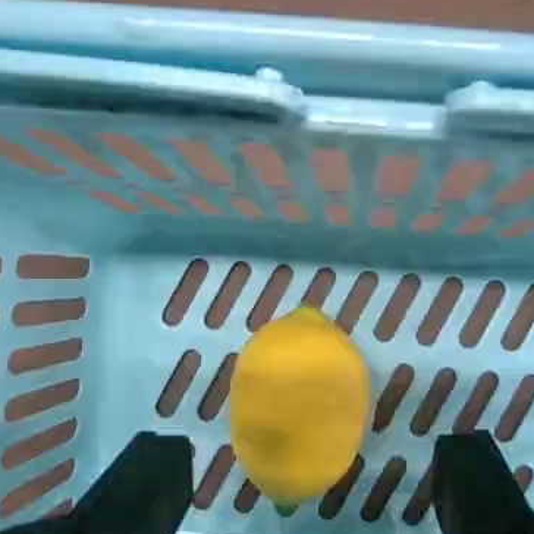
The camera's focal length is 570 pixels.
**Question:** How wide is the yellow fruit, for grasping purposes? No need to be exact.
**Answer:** 71 mm

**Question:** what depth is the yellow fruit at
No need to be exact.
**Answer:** 234 mm

